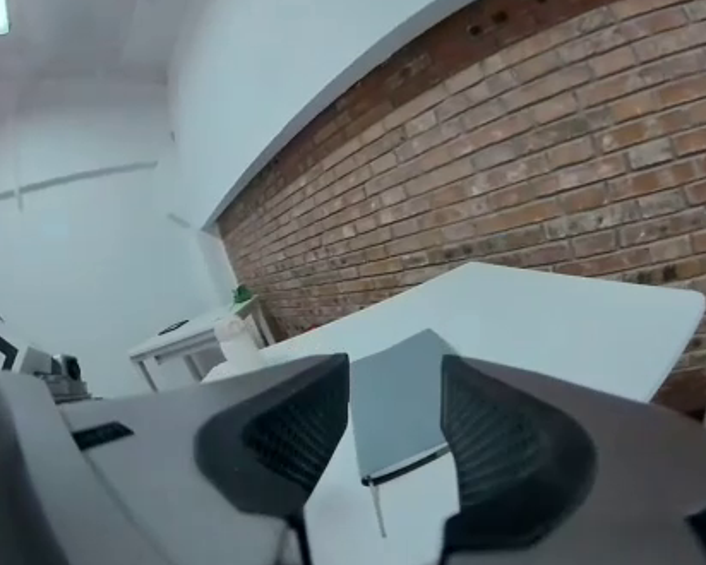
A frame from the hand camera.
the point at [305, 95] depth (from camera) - 0.745 metres
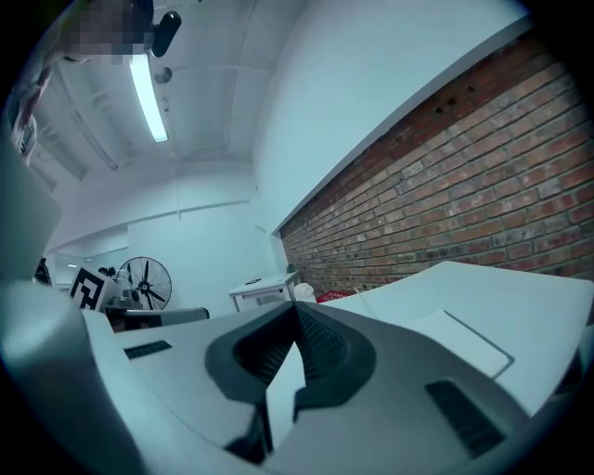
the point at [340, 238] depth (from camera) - 1.092 metres
